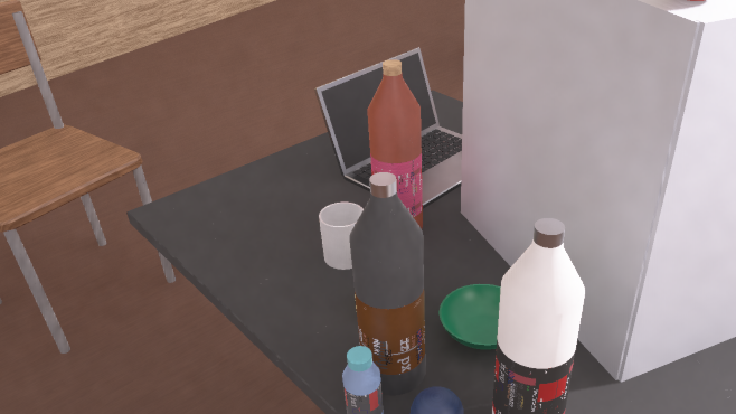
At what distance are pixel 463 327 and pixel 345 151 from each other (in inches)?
20.46

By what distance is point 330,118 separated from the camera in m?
1.31

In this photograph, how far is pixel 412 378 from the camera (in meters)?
0.85

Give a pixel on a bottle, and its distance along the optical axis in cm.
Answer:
(362, 389), 77.4 cm

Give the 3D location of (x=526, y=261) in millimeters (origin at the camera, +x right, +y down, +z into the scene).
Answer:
(161, 55, 648)

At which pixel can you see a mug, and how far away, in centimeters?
(338, 235), 106.0 centimeters

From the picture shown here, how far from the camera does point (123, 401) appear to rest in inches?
69.07

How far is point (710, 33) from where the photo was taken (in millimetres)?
594

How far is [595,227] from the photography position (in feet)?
2.68

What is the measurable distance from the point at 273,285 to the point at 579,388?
509 millimetres

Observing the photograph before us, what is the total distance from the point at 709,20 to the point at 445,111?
102.1 cm

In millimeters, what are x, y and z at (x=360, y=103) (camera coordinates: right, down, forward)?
(-14, -215, 1357)

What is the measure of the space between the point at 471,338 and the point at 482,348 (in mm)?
47

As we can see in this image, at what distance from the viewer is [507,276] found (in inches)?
26.56

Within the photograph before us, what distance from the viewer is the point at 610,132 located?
745 millimetres

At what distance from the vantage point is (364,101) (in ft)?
4.47
